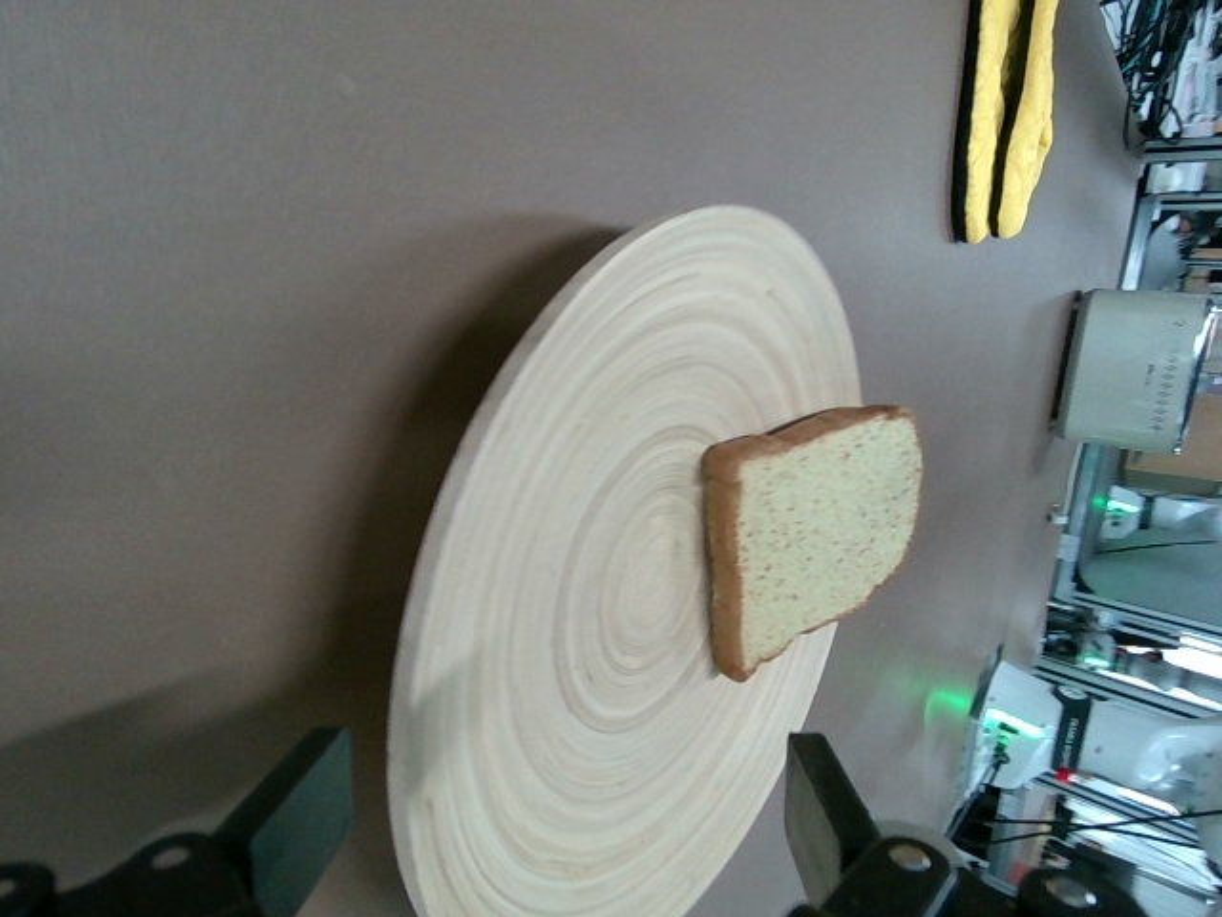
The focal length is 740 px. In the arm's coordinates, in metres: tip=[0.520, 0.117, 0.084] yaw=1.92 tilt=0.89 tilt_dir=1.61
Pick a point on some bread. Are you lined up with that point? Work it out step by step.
Bread: pixel (812, 501)
Where the gripper would land if lowered straight down: (437, 669)
Gap right in the image ≈ 0.209 m
Gap up in the image ≈ -0.016 m (as if seen from straight overhead; perspective puts the point's pixel above the landing spot)
Image right, in the arm's axes = (cos(yaw), sin(yaw)) = (cos(1.92), sin(1.92)) = (-0.342, 0.940)
Image up, in the arm's axes = (-sin(yaw), cos(yaw)) = (-0.940, -0.342)
Move = gap right × image right + gap up × image up = 0.209 × (-0.342, 0.940) + (-0.016) × (-0.940, -0.342) = (-0.056, 0.202) m
Goal = tip + move = (0.520, 0.117) + (-0.056, 0.202) = (0.464, 0.319) m
Length of the move = √((-0.056)² + 0.202²) = 0.210 m
Lined up (within 0.02 m)? 0.210 ≥ 0.02, so no
